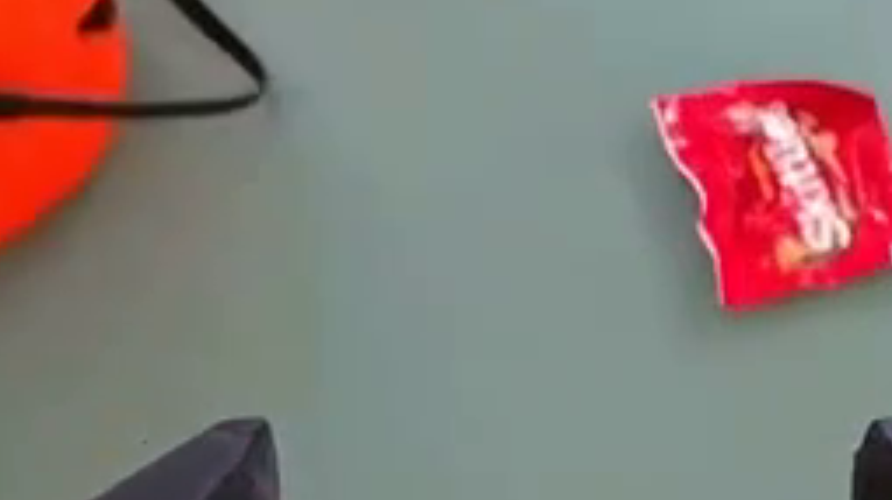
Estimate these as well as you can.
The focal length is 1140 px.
Input: 0.029 metres wide hole, the red candy at 813,222 pass or not
Write 1 for yes and 0 for no.
Output: 0
